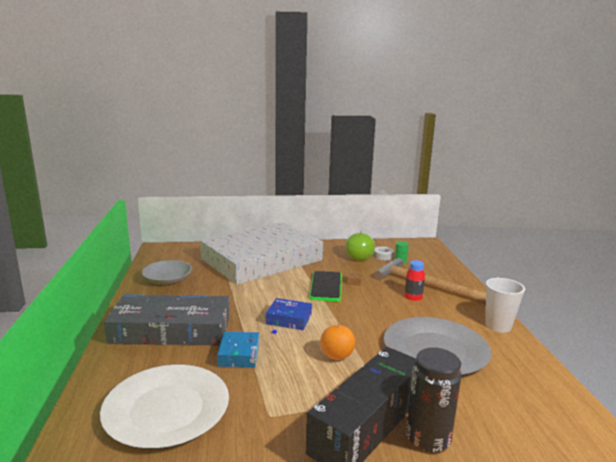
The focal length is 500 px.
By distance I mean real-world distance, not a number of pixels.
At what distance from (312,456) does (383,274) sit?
62.8 cm

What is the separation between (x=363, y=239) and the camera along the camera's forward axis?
1.379 meters

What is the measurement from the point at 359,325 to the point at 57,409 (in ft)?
1.945

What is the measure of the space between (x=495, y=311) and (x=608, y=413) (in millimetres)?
276

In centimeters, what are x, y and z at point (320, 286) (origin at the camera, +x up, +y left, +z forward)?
(-13.6, -3.0, 123.6)

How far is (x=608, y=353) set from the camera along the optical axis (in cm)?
222.7

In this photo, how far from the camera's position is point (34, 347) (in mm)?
837

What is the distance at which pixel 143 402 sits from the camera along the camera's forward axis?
0.825 meters

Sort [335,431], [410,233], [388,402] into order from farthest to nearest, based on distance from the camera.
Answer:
1. [410,233]
2. [388,402]
3. [335,431]

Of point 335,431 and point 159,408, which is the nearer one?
point 335,431

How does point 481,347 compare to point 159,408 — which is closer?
point 159,408

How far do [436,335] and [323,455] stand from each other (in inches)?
16.85

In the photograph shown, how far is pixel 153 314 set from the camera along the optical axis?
1.005 meters

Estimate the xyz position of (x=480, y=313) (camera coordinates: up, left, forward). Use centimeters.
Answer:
(-18.6, -39.1, 115.0)

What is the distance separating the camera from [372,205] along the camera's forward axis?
62.64 inches

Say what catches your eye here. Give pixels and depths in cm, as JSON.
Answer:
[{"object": "box", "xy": [239, 349], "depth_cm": 93.6}, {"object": "cup", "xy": [502, 303], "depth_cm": 104.5}, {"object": "plate", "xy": [441, 336], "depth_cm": 104.6}]

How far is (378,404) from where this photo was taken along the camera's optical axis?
0.730 metres

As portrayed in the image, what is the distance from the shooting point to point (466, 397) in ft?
2.860
